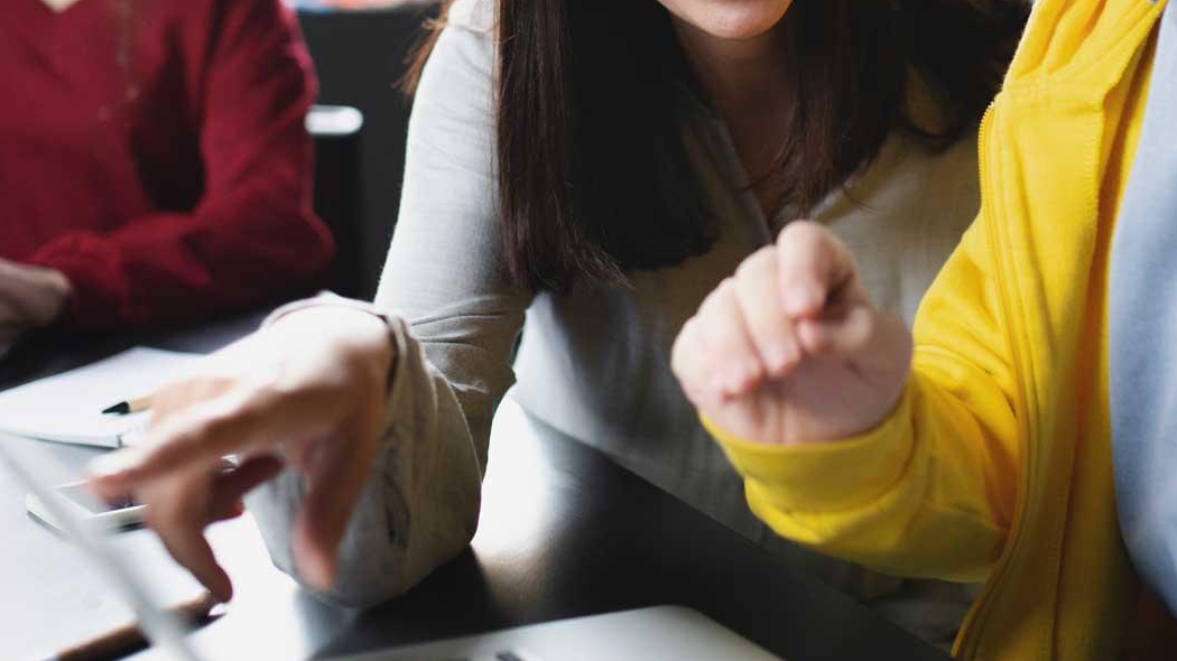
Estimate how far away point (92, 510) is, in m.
1.182
